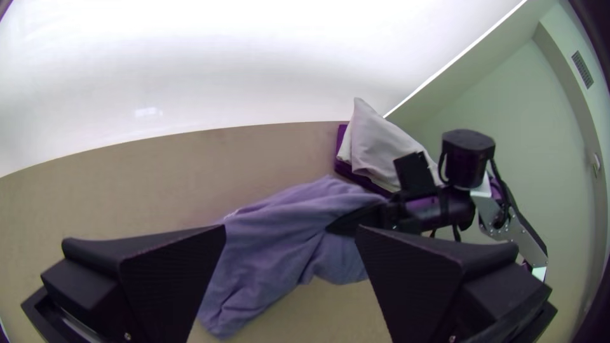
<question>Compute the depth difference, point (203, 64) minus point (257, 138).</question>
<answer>Estimated -13.7 cm.</answer>
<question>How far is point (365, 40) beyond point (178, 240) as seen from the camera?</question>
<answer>Close to 34.8 cm.</answer>
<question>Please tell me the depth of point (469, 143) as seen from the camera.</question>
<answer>17.8 cm or so.</answer>
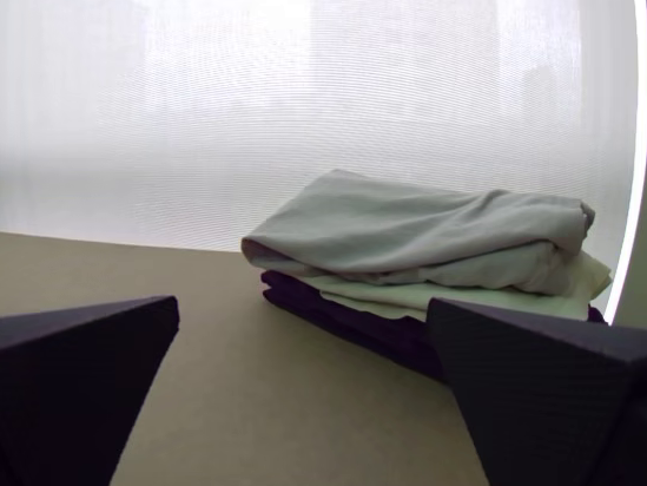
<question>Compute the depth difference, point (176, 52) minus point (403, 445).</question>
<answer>Estimated 31.1 cm.</answer>
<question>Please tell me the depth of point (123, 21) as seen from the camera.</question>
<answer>53.3 cm or so.</answer>
